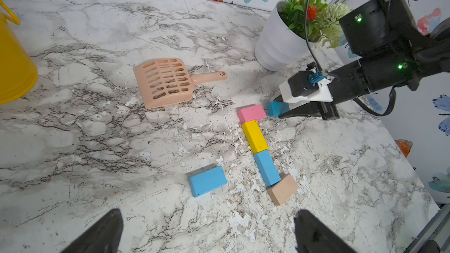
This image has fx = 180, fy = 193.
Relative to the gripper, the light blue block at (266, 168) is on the right.
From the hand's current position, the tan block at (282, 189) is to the right.
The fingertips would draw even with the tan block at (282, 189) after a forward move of 16.8 centimeters.
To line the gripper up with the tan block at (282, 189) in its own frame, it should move 13.5 centimeters right and 16.8 centimeters down.
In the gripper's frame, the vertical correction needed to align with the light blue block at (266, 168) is 14.0 centimeters down.
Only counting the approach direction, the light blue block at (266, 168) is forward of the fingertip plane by 18.7 centimeters.
